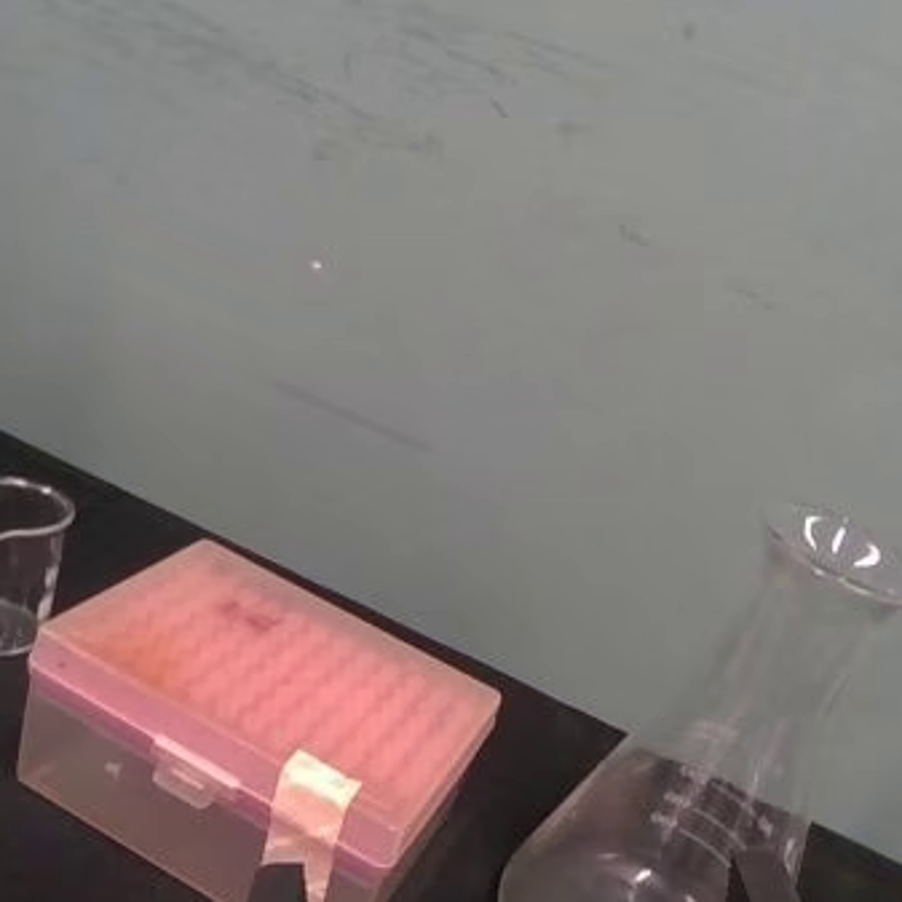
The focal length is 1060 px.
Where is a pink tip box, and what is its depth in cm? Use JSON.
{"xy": [194, 675], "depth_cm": 29.6}
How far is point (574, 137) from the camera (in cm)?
61.6
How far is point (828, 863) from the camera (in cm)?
39.5
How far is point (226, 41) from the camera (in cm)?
66.5
